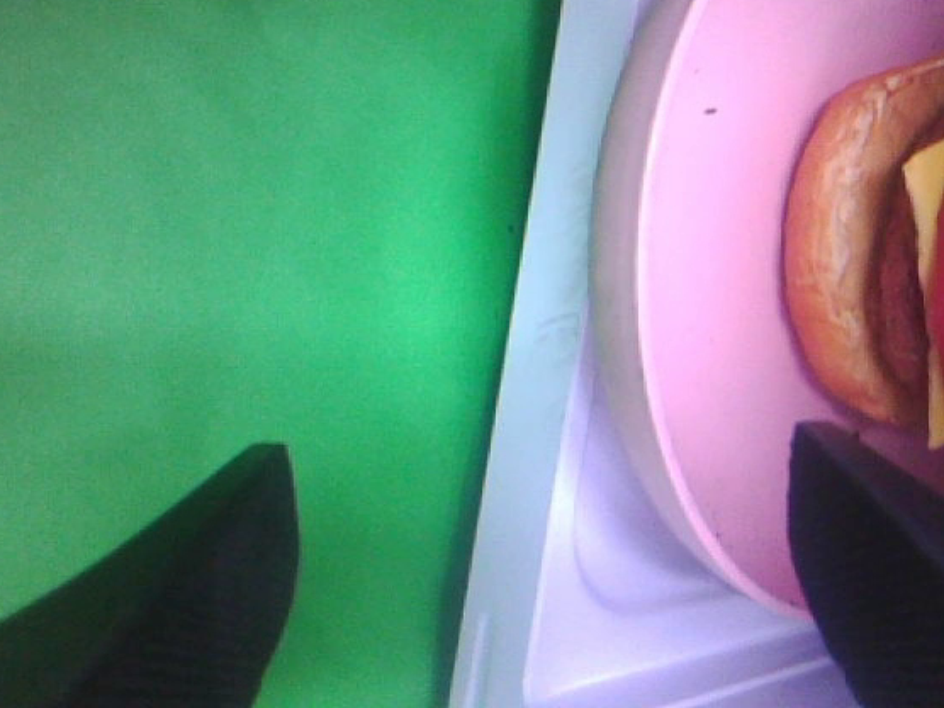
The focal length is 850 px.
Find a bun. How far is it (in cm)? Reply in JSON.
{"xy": [882, 118], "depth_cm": 21.8}
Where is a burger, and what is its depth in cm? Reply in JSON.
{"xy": [931, 224], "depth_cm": 20.0}
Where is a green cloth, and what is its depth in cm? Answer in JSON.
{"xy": [267, 101], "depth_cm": 19.7}
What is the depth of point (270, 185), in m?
0.199
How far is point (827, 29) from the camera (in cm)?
22.9
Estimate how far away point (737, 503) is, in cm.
22.5
